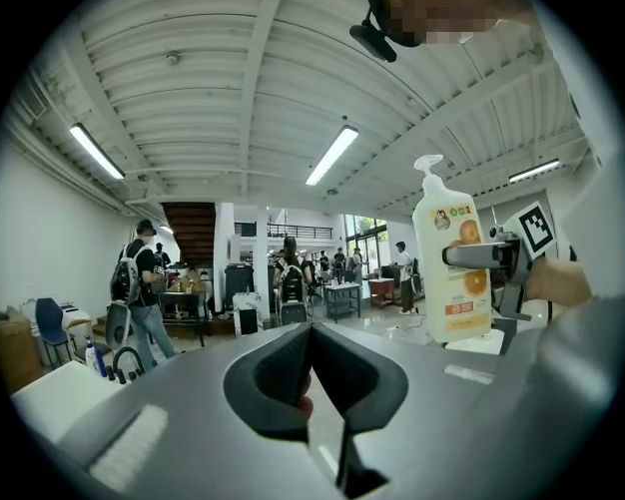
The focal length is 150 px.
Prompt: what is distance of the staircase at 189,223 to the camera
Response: About 312 centimeters

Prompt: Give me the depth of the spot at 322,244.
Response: About 431 centimeters

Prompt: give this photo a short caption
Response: A gripper's-eye view of a busy workshop with people standing around under a white ribbed ceiling.

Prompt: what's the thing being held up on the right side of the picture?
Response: It's a pale yellow pump bottle with orange fruit pictures on its label.

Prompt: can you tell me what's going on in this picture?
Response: A fisheye view from a gripper shows its black fingers up front, another gripper holding a bottle on the right, and several people standing around a large bright room with tables and equipment.

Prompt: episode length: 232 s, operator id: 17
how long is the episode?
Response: The episode is 232 s long.

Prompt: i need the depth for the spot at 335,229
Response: About 445 centimeters

